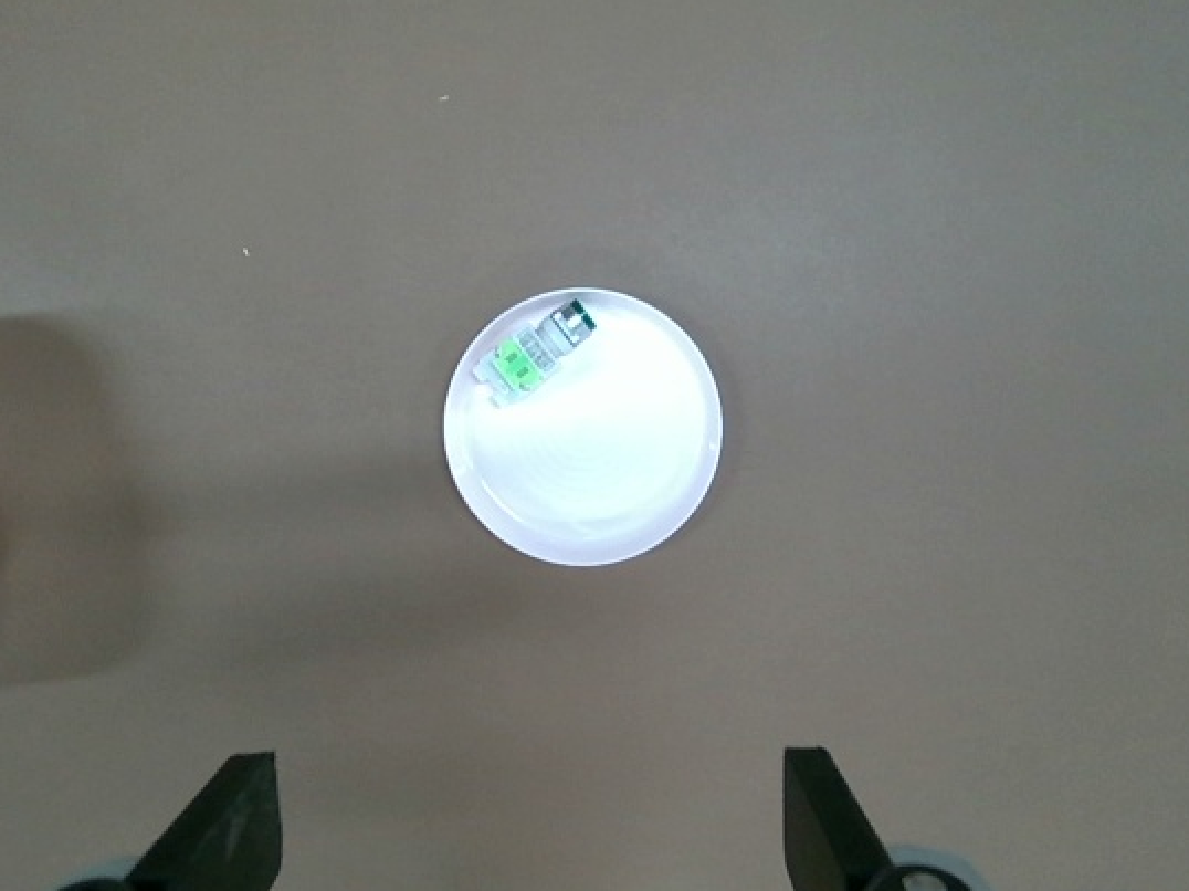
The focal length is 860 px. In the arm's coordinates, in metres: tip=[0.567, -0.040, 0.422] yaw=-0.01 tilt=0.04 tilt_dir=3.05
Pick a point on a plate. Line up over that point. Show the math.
Plate: pixel (586, 472)
Spot straight below the gripper: (592, 471)
Offset right in the image ≈ -0.004 m
Offset up in the image ≈ 0.000 m
Image right, in the arm's axes = (cos(yaw), sin(yaw)) = (cos(-0.01), sin(-0.01)) = (1.000, -0.010)
Image up, in the arm's axes = (-sin(yaw), cos(yaw)) = (0.010, 1.000)
Move = offset right × image right + offset up × image up = -0.004 × (1.000, -0.010) + 0.000 × (0.010, 1.000) = (-0.004, 0.000) m
New position = tip + move = (0.567, -0.040) + (-0.004, 0.000) = (0.563, -0.040) m
Distance to move = √((-0.004)² + 0.000²) = 0.004 m
Lined up to begin with (within 0.02 m)? 0.004 < 0.02, so yes
